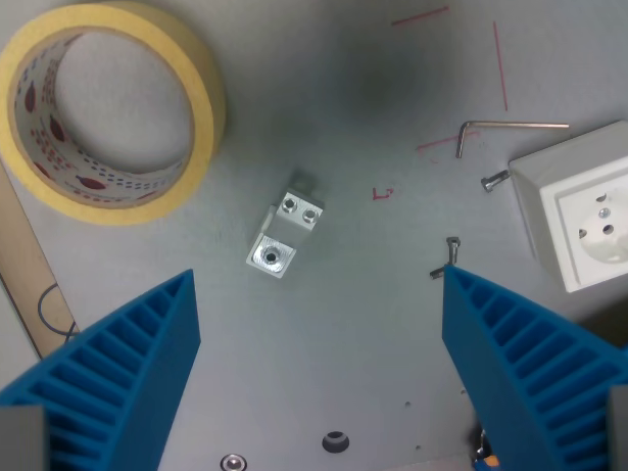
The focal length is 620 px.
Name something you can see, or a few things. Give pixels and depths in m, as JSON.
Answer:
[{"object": "small aluminium bracket", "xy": [283, 234], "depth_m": 0.331}, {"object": "wooden strip", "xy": [15, 242], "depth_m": 0.359}, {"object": "grey metal table", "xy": [373, 334], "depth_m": 0.386}, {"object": "Allen key", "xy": [503, 124], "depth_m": 0.337}, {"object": "white wall socket", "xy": [587, 203], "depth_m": 0.308}]

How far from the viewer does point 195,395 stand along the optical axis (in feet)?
1.316

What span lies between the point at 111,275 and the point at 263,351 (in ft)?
0.340

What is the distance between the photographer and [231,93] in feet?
1.071

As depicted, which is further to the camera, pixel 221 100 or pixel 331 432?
pixel 331 432

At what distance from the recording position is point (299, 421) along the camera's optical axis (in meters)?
0.411

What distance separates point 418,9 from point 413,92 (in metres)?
0.040

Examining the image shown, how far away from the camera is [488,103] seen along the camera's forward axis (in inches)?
13.08

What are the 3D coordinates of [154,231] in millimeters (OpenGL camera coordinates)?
(-91, 2, -356)

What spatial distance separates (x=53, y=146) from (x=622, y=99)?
29.6 cm

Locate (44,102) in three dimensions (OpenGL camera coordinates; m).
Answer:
(-0.135, 0.066, -0.314)

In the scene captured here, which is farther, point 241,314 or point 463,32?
point 241,314

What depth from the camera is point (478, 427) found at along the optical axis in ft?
1.369

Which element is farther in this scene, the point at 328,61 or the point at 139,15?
the point at 328,61

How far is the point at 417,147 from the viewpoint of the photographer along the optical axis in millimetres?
341

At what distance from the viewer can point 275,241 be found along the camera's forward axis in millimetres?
334

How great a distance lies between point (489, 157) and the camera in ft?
1.128

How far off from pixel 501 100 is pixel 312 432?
24.2 cm
